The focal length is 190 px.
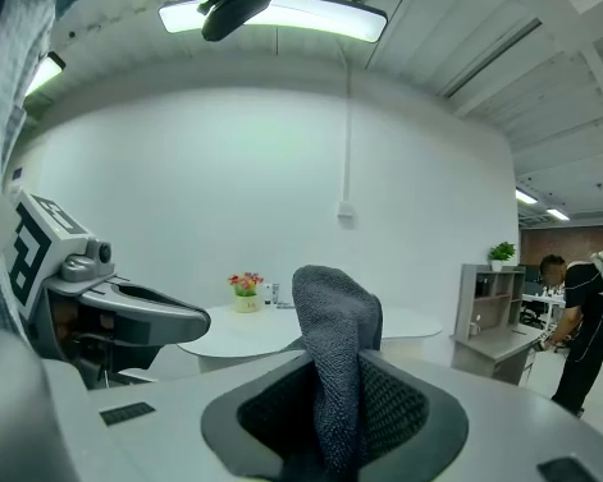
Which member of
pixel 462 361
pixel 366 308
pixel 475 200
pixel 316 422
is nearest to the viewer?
pixel 316 422

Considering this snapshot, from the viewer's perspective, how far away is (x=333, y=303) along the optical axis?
0.369 ft

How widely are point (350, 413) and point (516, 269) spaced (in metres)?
2.282

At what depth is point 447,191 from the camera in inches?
48.65

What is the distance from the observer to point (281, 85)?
122.0cm

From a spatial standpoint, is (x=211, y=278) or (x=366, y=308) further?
(x=211, y=278)

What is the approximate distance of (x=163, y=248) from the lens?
44.50 inches

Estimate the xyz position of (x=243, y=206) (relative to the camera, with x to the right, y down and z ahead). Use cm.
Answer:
(-34.6, -20.7, 116.5)

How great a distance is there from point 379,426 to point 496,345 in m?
1.751

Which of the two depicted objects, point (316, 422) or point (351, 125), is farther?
point (351, 125)

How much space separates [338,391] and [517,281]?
2.229 m

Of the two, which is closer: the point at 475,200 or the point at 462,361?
the point at 462,361

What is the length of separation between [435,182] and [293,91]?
4.063 ft

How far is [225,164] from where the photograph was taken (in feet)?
3.856

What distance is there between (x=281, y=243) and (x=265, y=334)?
1.923ft

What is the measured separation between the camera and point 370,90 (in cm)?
125.1

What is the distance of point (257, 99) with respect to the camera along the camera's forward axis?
1207 millimetres

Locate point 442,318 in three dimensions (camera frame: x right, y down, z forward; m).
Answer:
(1.084, 0.605, 1.179)

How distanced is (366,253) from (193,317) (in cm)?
114.9

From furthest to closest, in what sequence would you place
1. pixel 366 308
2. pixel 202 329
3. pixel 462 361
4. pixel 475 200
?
1. pixel 475 200
2. pixel 462 361
3. pixel 202 329
4. pixel 366 308

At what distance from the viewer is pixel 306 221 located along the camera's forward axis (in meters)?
1.176

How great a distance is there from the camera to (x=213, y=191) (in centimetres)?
116.3

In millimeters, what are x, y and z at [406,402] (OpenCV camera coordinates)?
(36, 59, 50)
